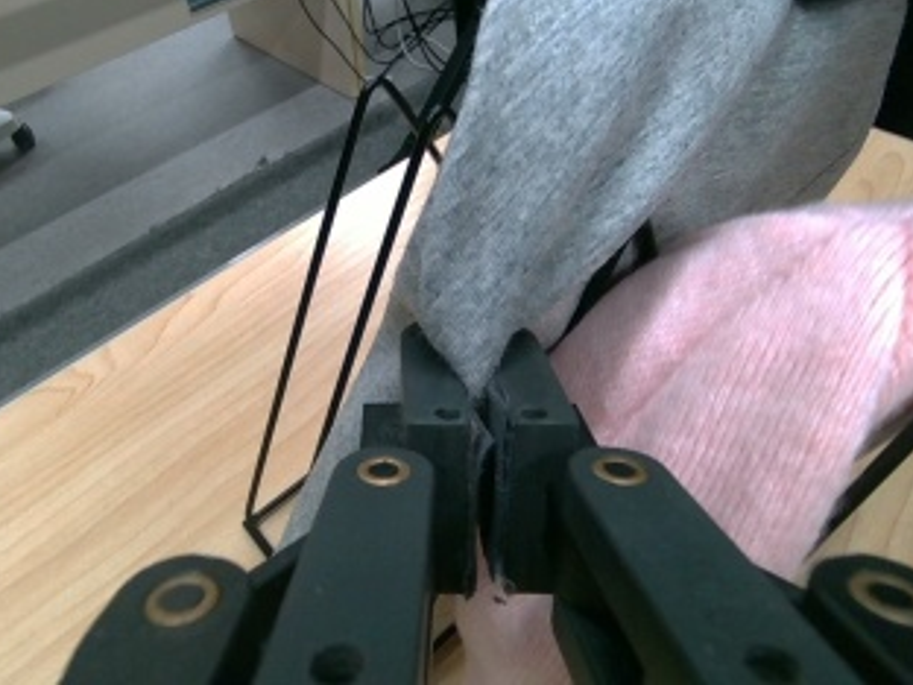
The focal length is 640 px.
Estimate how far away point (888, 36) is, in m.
0.140
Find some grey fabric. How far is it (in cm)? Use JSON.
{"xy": [671, 98], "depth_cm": 9.7}
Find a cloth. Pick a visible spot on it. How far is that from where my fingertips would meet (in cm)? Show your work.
Where the fingertips would meet: pixel (450, 375), depth: about 11.4 cm
Cloth: pixel (768, 343), depth: about 10.3 cm
Ahead = object depth - fingertip depth = 10.3 - 11.4 = -1.1 cm
Right of the fingertips: about 5.1 cm
Down from the fingertips: about -0.6 cm
Straight-line distance = sqrt(ahead^2 + right^2 + down^2) = sqrt((-1.1)^2 + 5.1^2 + (-0.6)^2) = 5.3 cm
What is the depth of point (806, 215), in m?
0.117
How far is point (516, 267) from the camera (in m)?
0.092
